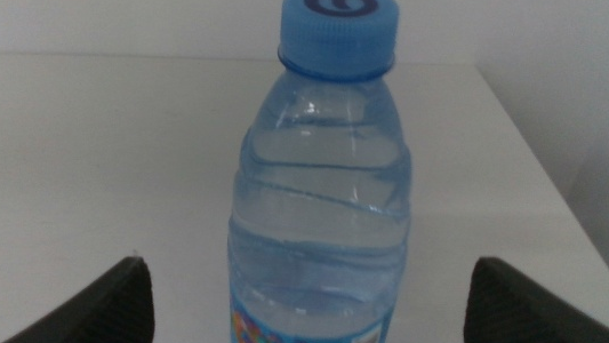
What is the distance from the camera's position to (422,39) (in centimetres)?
46.6

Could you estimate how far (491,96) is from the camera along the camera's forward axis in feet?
1.48

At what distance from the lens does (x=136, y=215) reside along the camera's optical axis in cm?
30.2

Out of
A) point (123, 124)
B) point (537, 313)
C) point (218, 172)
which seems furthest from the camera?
point (123, 124)

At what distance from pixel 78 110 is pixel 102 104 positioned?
0.02 meters

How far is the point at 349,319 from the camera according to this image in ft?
0.58

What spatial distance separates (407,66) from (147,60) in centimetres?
23.9

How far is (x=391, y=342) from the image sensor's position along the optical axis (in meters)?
0.25

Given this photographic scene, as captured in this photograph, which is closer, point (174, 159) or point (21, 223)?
point (21, 223)

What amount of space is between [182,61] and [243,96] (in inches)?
3.18

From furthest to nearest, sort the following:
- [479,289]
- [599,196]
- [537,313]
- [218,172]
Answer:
[599,196] → [218,172] → [479,289] → [537,313]

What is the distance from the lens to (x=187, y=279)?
0.27 meters

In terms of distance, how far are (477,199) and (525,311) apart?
256 mm

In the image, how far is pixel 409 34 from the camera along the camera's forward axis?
1.515 feet

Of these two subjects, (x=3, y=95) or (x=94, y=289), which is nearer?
(x=94, y=289)

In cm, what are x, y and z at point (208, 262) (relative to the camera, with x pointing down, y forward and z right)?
(4.9, 27.8, -5.2)

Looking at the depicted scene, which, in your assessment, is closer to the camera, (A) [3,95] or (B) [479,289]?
(B) [479,289]

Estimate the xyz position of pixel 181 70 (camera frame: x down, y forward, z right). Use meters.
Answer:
(-0.089, 0.447, -0.108)

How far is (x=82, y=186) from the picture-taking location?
1.047ft

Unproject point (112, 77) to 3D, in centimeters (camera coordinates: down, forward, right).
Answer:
(-8.0, 43.1, -16.4)

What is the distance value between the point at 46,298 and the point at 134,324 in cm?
17.4

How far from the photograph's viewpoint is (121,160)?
0.34 metres

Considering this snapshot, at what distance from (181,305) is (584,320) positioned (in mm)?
200
